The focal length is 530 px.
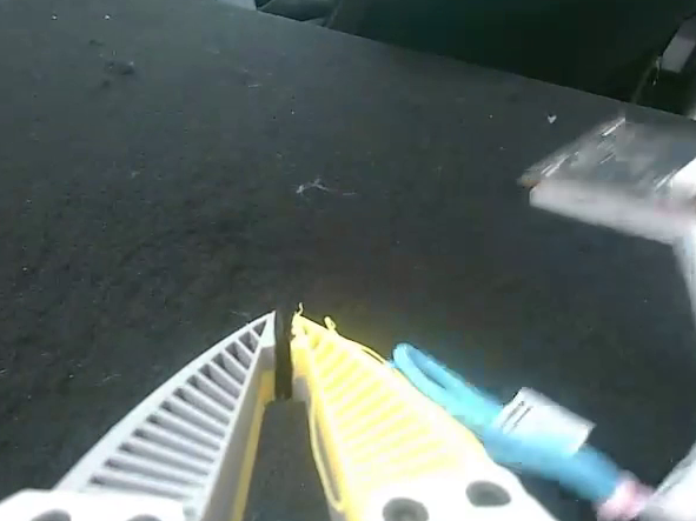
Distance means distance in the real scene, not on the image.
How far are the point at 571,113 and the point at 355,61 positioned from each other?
0.17 meters

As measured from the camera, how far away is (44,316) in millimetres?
244

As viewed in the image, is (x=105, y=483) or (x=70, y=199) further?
(x=70, y=199)

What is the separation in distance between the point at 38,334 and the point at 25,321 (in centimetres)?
1.1

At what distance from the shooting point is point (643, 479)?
21.2 cm

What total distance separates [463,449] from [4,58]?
454 mm

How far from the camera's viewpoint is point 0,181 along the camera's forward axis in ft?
1.00

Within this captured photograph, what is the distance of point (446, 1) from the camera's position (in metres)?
0.45

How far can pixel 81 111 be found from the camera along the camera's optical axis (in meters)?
0.36

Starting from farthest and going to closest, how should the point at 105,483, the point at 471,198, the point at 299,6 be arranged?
the point at 299,6 → the point at 471,198 → the point at 105,483

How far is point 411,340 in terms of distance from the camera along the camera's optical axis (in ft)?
0.82

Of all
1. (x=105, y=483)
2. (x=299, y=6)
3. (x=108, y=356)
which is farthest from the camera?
(x=299, y=6)

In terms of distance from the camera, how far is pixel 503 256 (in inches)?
11.39

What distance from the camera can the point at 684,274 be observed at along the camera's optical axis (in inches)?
11.37

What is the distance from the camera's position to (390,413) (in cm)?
9.9

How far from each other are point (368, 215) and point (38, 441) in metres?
0.19

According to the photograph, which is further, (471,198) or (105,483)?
(471,198)

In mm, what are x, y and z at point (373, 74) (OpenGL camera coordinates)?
(20, 144, -411)

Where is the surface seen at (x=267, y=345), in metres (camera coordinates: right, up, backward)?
(-0.018, -0.019, -0.121)

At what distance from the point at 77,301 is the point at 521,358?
20.7 cm

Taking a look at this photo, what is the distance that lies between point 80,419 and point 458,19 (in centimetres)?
41.9

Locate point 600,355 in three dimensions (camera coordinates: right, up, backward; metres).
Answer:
(0.116, -0.044, -0.251)

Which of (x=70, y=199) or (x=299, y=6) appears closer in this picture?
(x=70, y=199)
